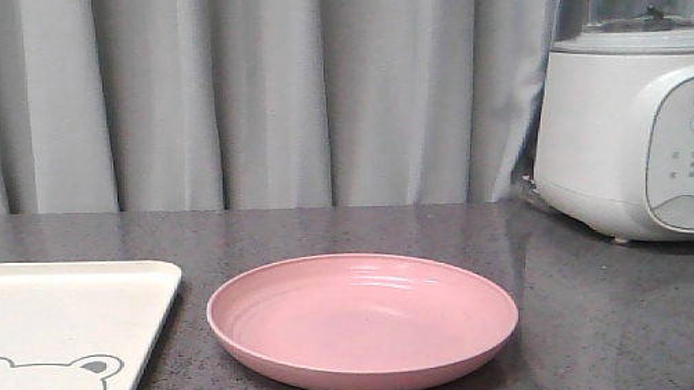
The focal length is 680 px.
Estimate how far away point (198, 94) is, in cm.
76.7
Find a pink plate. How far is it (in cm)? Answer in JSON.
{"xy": [354, 322], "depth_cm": 47.6}
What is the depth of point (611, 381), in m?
0.399
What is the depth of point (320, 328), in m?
0.469
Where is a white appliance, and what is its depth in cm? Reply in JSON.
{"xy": [621, 136], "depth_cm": 58.0}
